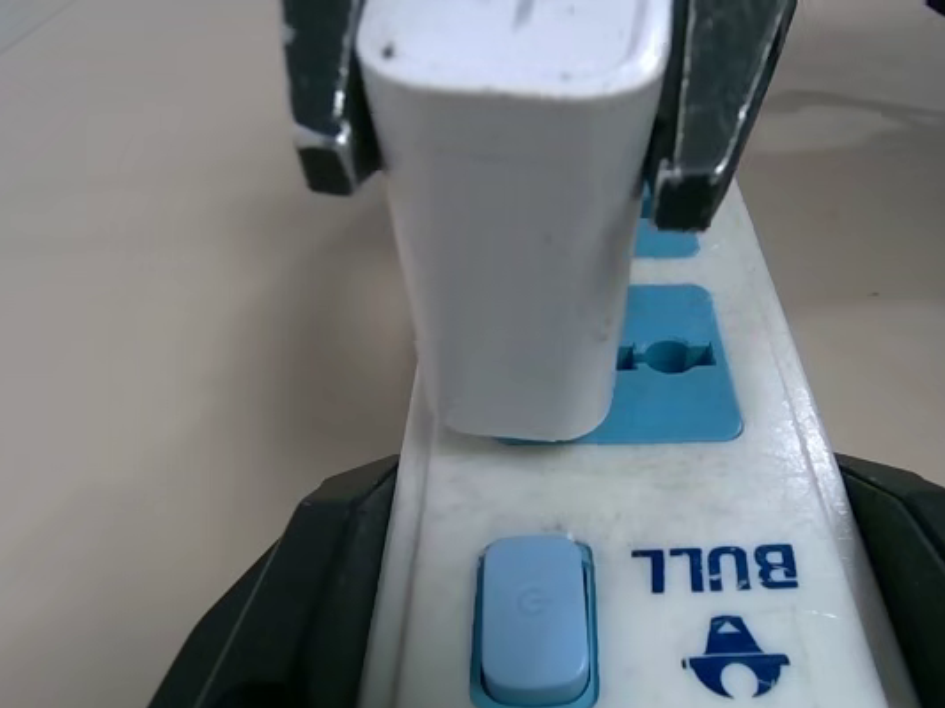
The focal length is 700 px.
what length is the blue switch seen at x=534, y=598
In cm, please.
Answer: Approximately 1.8cm.
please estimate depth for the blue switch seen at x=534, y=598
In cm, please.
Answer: Approximately 7.3cm.
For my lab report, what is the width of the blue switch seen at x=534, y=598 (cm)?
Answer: Approximately 1.1cm.
